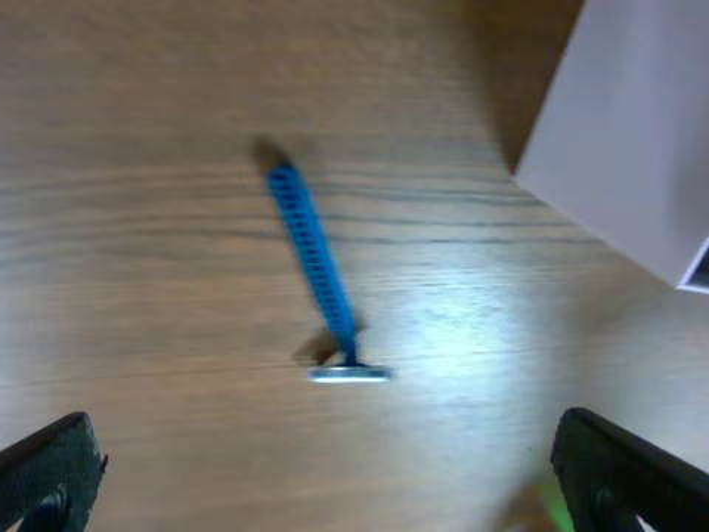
<question>Would the gripper still be short of the box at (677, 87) after advancing 100 mm in the direction it points?</question>
<answer>No.</answer>
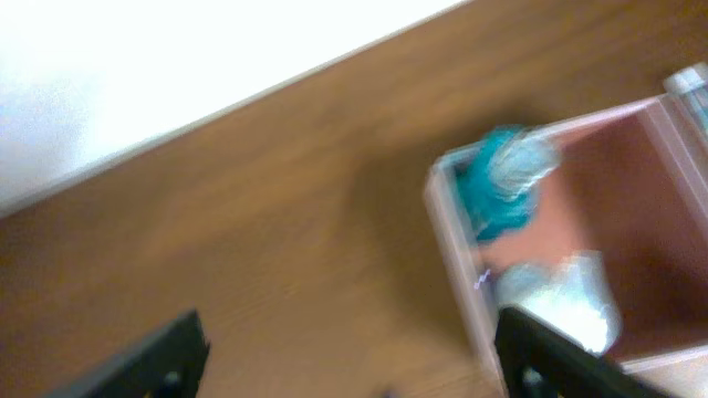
<question>Would the gripper still be short of the container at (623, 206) after advancing 630 mm in the direction it points?</question>
<answer>No.</answer>
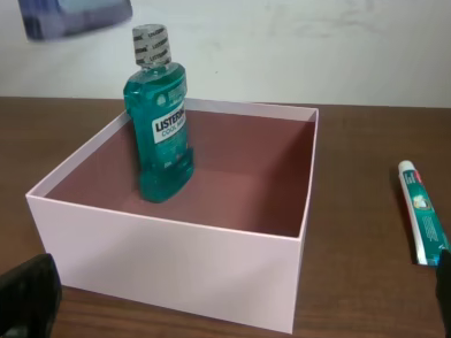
<question>Would the gripper still be short of the box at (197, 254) after advancing 180 mm in the direction it points?</question>
<answer>No.</answer>
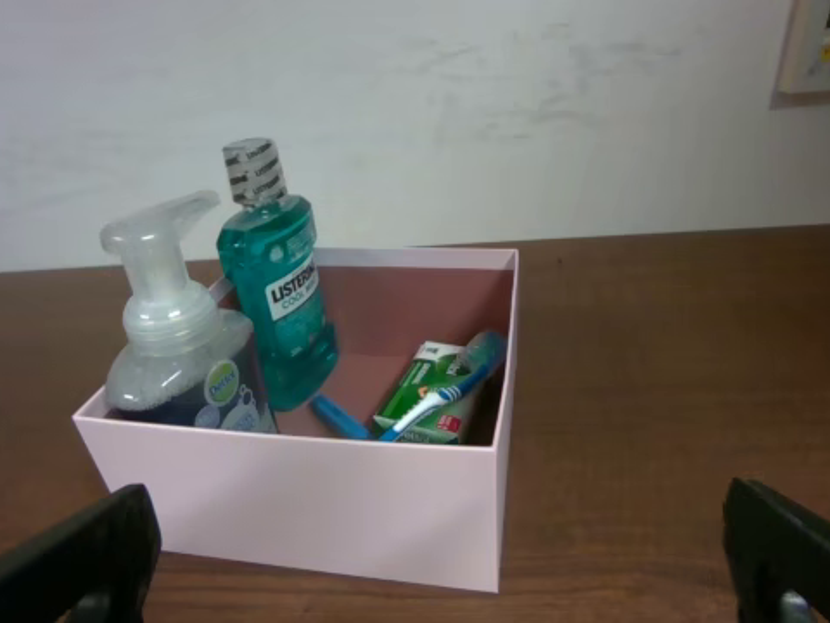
<question>Would the gripper still be short of the toothpaste tube after advancing 500 mm in the direction it points?</question>
<answer>No.</answer>
